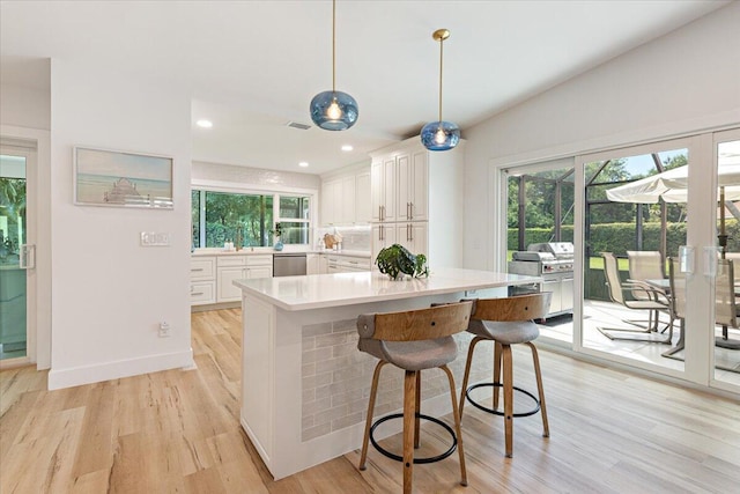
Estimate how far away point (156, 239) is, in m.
3.163
